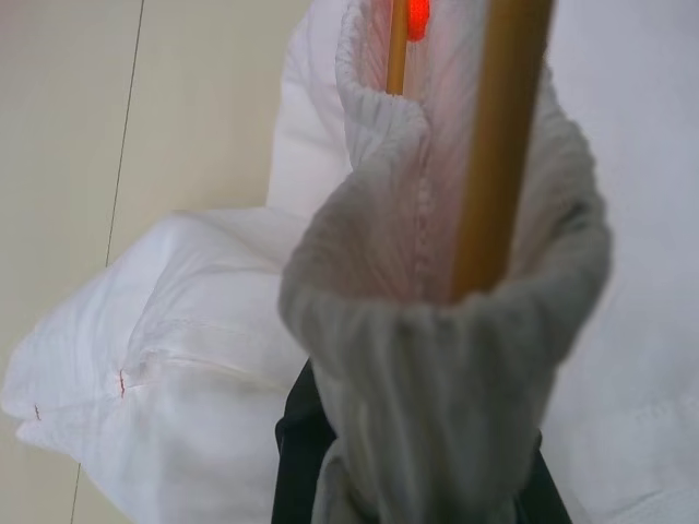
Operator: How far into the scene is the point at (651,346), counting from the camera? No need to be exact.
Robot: Roughly 6 in.
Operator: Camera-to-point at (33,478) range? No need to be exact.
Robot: Roughly 10 in.
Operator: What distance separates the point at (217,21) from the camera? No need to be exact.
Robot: Roughly 10 in.
